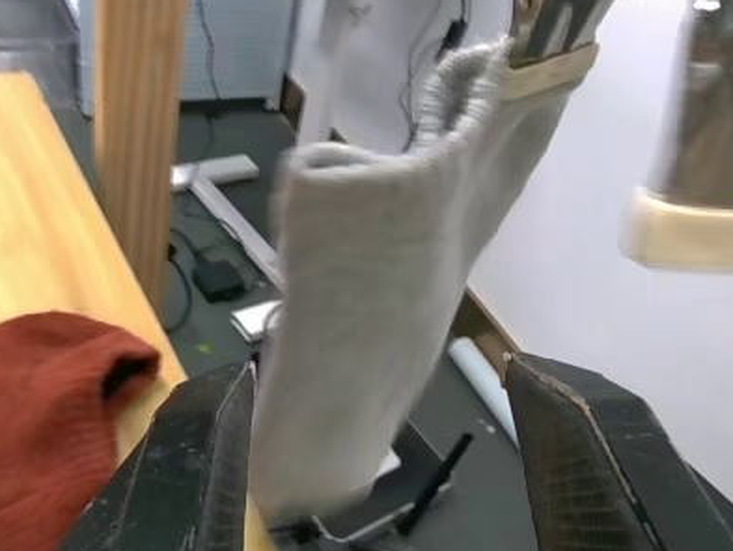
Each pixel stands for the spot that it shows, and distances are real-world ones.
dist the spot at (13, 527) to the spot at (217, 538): 0.19 metres
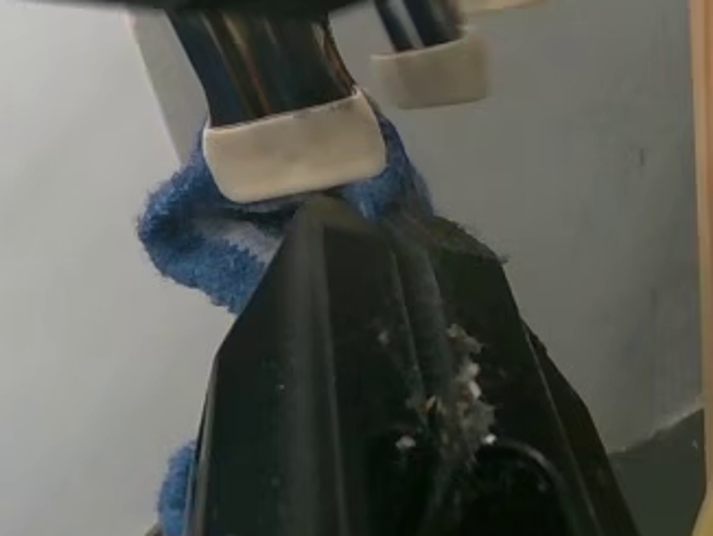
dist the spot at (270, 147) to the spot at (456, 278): 0.04 metres
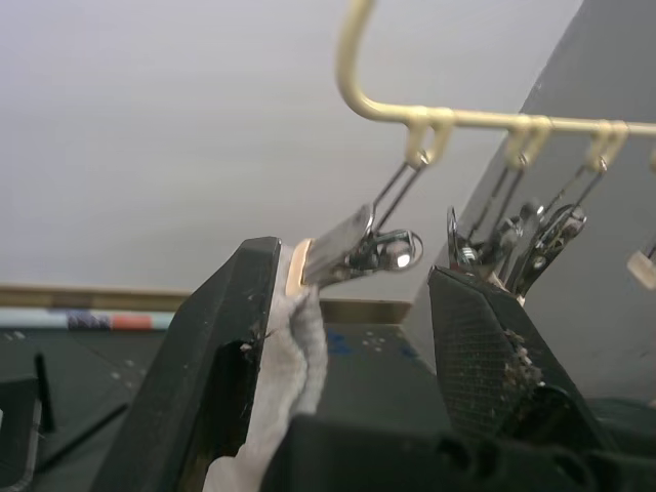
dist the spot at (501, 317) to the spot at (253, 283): 0.05 metres
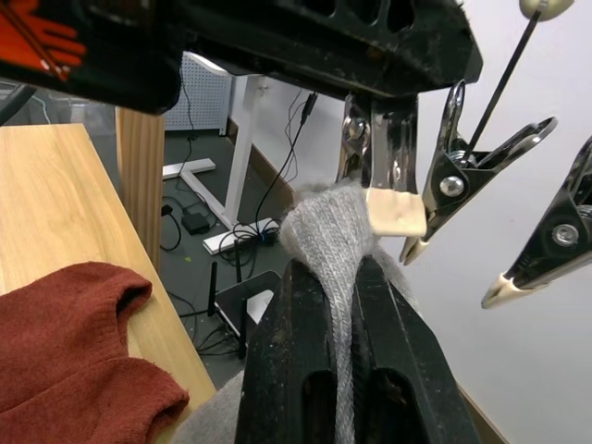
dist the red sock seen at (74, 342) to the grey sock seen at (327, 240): 0.22 metres
